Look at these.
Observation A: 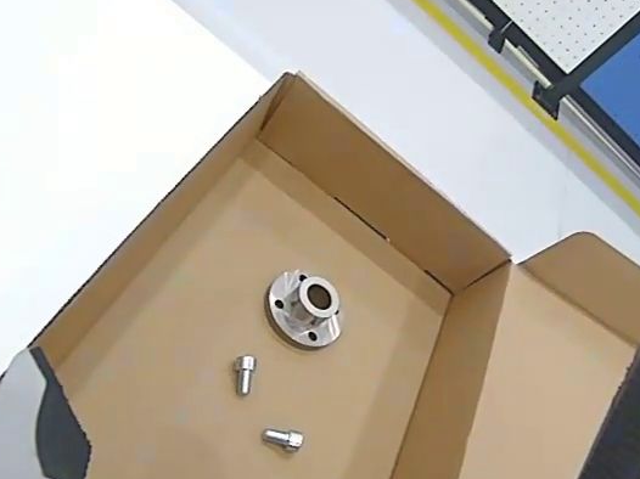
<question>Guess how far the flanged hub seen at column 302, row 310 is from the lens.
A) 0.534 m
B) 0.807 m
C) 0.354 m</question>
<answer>C) 0.354 m</answer>
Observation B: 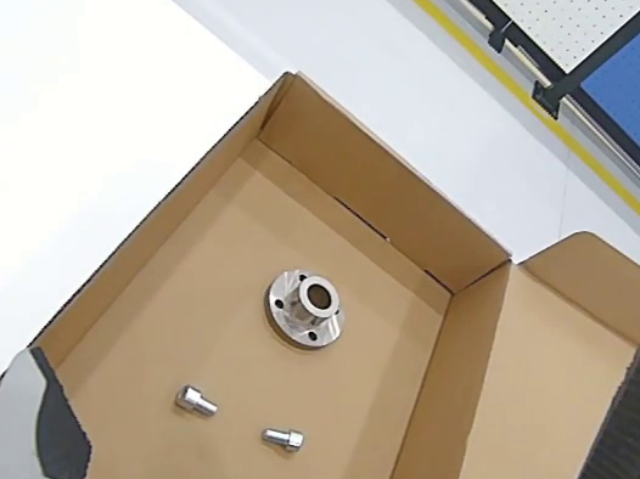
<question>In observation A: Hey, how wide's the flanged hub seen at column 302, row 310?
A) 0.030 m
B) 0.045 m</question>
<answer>B) 0.045 m</answer>
